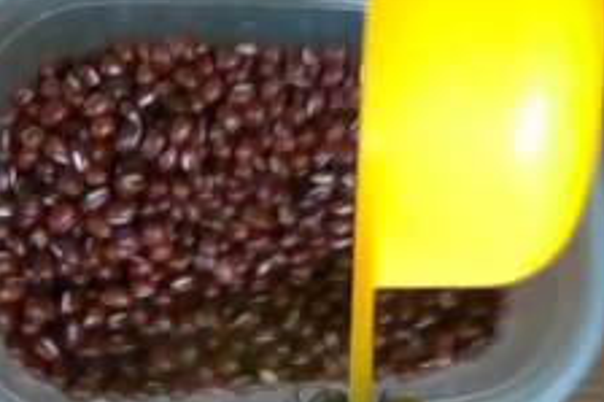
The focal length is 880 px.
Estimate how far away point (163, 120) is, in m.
0.23
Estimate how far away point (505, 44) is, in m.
0.10
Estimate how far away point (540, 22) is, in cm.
10.6
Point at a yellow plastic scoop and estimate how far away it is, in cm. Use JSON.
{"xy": [484, 41], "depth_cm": 10.5}
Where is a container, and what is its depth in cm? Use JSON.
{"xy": [76, 1], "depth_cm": 20.5}
